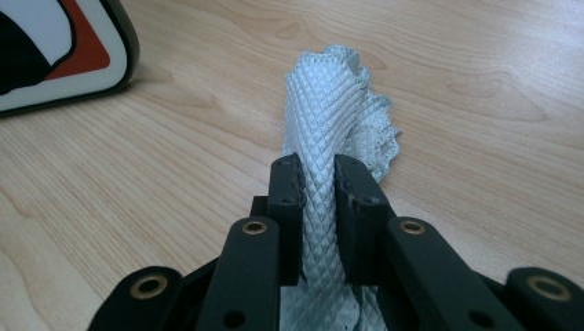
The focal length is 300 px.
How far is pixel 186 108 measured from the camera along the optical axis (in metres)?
0.15

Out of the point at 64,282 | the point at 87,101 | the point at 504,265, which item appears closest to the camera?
the point at 504,265

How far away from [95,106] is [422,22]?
0.585 ft

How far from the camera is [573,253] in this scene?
0.09 metres

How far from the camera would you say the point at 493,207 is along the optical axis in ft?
0.34

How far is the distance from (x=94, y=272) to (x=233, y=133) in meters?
0.08

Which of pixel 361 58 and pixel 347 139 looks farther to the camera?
pixel 361 58

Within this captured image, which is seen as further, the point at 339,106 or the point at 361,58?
the point at 361,58

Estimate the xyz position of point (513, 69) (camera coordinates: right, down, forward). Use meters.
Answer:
(0.096, -0.041, 0.129)

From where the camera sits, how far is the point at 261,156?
131 mm

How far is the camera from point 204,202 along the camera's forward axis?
0.13 metres

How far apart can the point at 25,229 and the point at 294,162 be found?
0.433ft

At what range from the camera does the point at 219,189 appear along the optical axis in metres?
0.13

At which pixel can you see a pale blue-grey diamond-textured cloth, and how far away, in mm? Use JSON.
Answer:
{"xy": [331, 124], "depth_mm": 95}

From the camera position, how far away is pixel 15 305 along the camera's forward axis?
11.8 cm

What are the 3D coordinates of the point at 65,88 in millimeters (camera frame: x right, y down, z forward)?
(-120, -41, 158)

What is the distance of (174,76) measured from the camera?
0.536 ft

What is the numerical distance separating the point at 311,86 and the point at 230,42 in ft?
0.30
